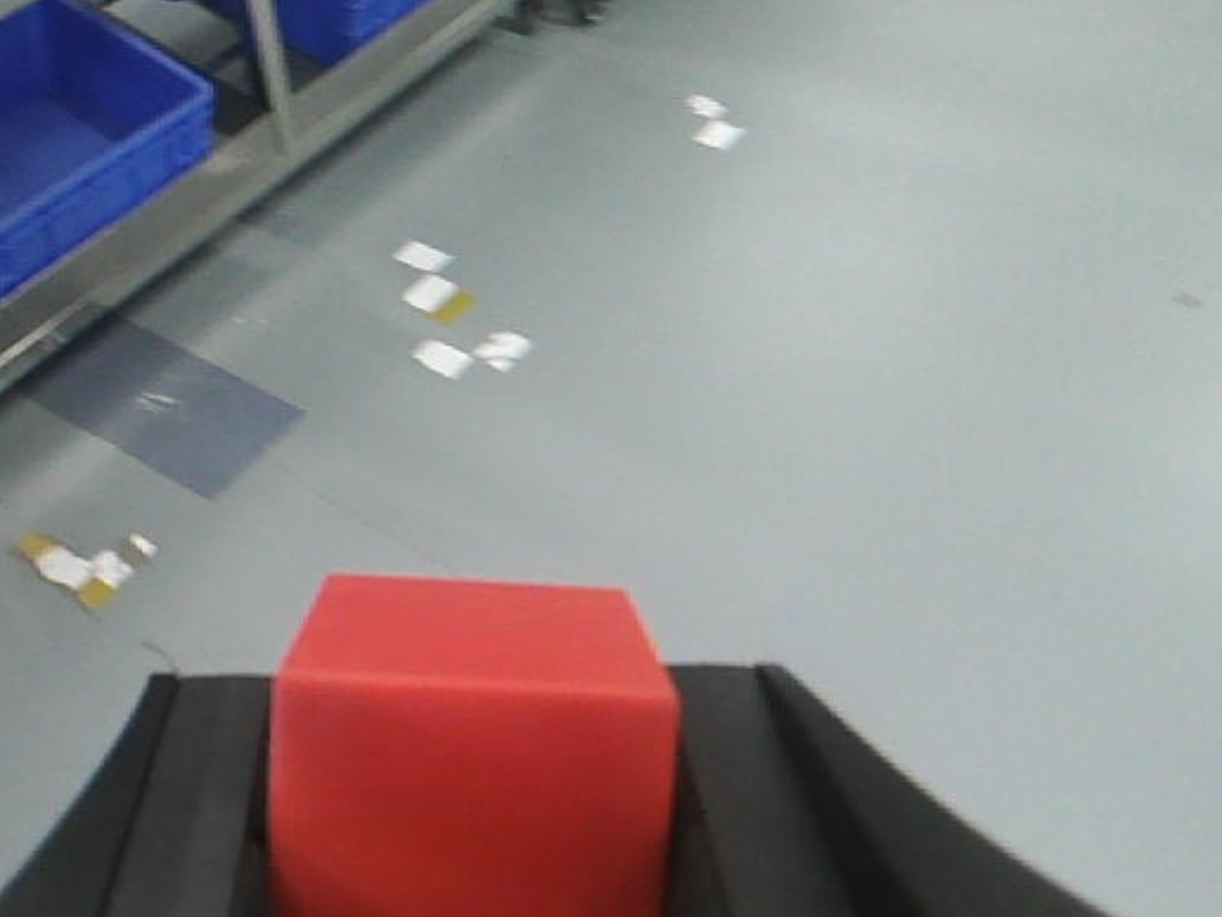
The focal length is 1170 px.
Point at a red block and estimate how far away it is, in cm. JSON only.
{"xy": [472, 733], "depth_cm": 10.0}
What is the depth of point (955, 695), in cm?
118.0
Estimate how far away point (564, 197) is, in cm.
179.0
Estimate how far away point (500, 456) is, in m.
1.441
